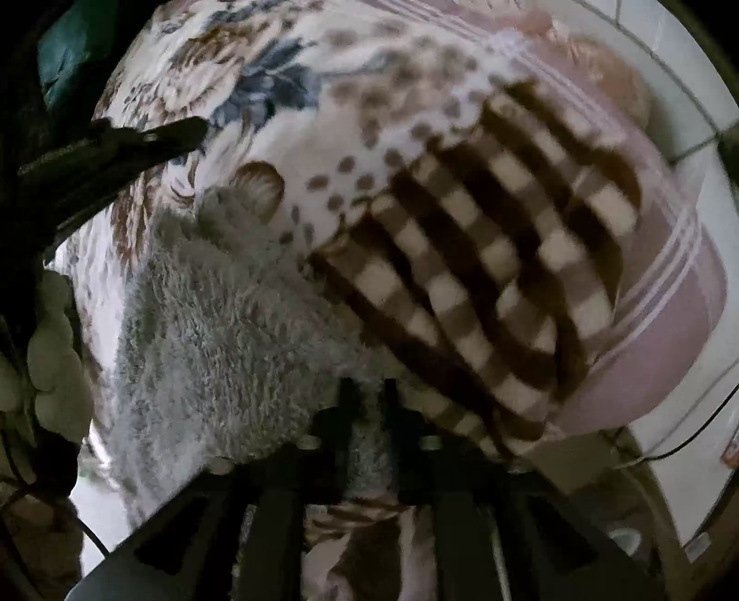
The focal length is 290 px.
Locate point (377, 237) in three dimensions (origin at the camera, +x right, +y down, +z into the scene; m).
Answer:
(0.004, -0.045, 0.156)

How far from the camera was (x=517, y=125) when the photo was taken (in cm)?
11.5

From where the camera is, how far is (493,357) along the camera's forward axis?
13.7cm

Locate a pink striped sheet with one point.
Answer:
(669, 300)

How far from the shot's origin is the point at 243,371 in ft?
0.482

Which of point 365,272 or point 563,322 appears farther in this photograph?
point 365,272

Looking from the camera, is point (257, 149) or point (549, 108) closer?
point (549, 108)

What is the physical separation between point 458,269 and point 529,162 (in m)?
0.074

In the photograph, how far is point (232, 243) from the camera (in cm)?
16.0

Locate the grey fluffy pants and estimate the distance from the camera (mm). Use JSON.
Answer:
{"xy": [217, 323], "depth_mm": 147}

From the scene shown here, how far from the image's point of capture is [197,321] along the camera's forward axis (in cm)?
14.9

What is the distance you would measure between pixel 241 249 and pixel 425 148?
0.126 m

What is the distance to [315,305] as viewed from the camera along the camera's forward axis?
0.162 m

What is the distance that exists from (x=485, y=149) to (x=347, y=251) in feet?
0.328

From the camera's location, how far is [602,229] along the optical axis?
88 mm

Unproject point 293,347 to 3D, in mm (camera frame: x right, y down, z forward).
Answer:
(-41, 16, 146)

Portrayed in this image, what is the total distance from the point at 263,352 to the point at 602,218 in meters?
0.183

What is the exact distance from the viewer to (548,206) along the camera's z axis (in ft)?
0.378

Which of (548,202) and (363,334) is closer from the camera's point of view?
(548,202)
